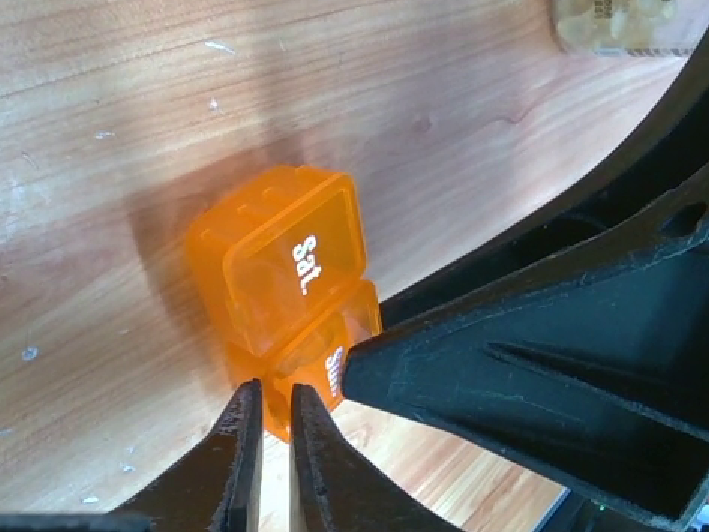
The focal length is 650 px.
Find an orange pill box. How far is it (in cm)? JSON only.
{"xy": [276, 252], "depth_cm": 13.5}
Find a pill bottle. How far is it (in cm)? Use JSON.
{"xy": [637, 5], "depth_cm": 21.4}
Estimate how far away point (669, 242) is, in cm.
11.6
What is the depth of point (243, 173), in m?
0.15
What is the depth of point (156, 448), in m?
0.16
